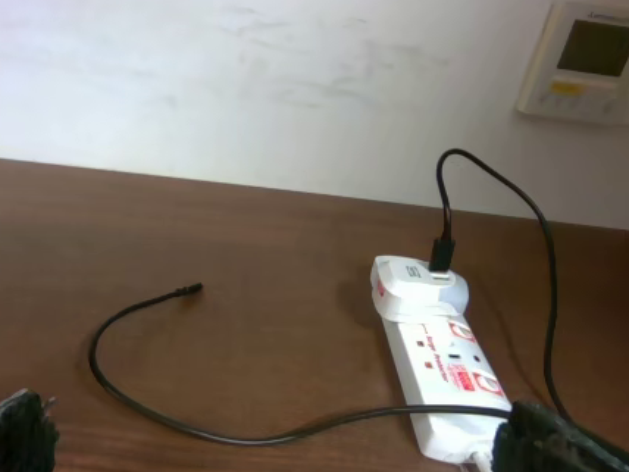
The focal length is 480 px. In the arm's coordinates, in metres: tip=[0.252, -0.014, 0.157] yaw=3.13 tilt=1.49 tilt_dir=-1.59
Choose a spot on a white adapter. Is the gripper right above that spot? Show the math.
White adapter: at (416, 280)
Going straight down, the gripper lands: below the picture
Gap right in the picture ≈ 0.116 m
Gap up in the picture ≈ 0.241 m
Picture right, in the arm's axes = (cos(yaw), sin(yaw)) = (cos(3.13), sin(3.13)) = (-1.000, 0.012)
Picture up, in the arm's axes = (-sin(yaw), cos(yaw)) = (-0.012, -1.000)
Move = gap right × picture right + gap up × picture up = 0.116 × (-1.000, 0.012) + 0.241 × (-0.012, -1.000) = (-0.119, -0.240) m
Target = tip + move = (0.252, -0.014) + (-0.119, -0.240) = (0.133, -0.254) m
Length of the move = √((-0.119)² + (-0.240)²) = 0.268 m
Lined up (within 0.02 m)? 0.268 ≥ 0.02, so no
